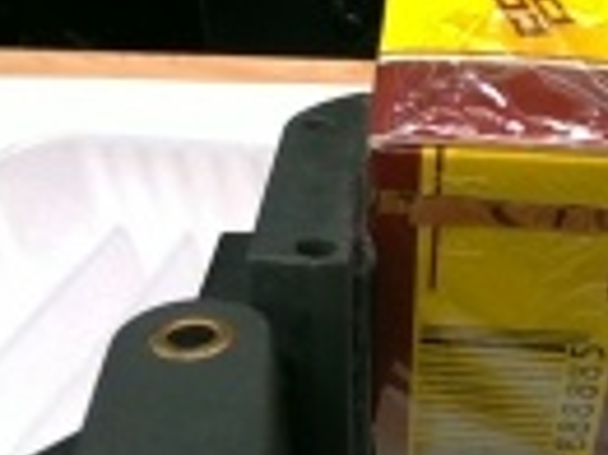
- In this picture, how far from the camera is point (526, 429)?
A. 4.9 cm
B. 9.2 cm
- B
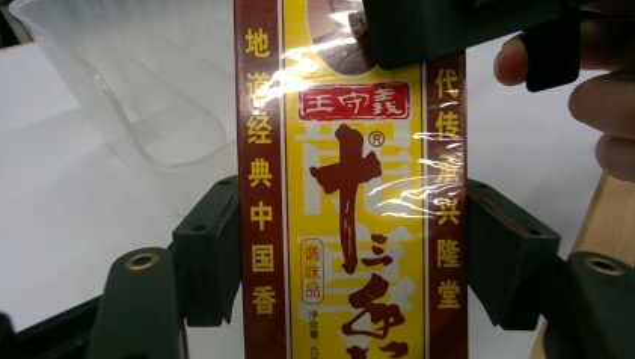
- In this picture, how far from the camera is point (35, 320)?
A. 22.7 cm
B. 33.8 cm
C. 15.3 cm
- C
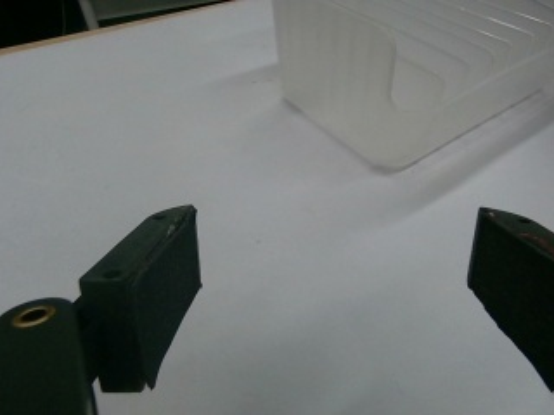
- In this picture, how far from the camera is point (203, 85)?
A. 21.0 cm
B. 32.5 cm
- B
